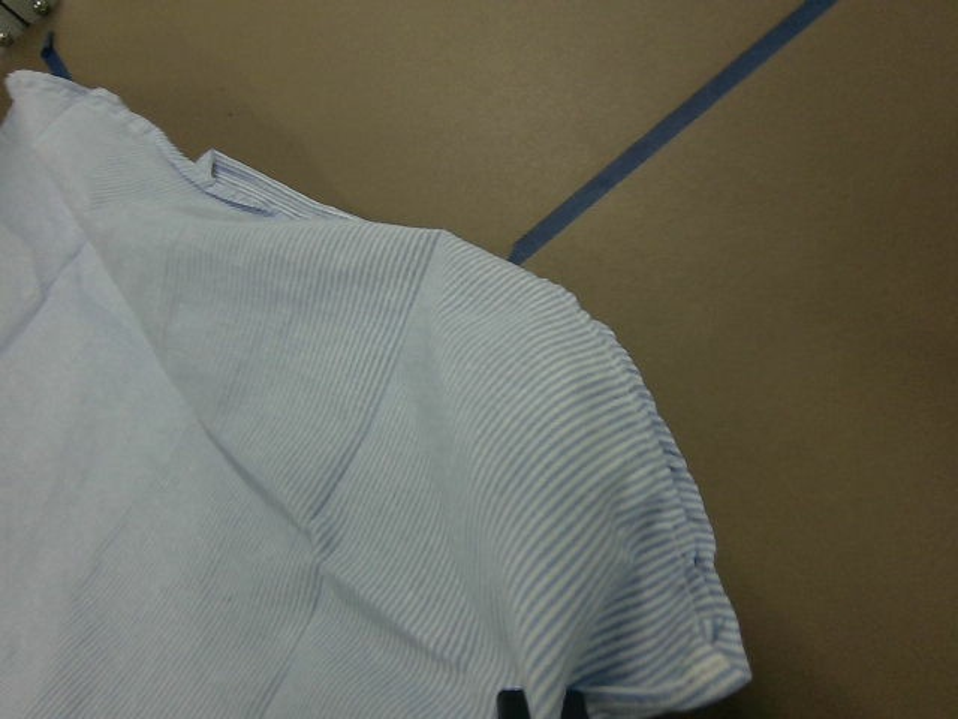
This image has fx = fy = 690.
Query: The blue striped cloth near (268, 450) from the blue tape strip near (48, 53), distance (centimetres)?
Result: 37.8 cm
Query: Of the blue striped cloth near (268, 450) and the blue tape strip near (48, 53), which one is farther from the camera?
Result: the blue tape strip
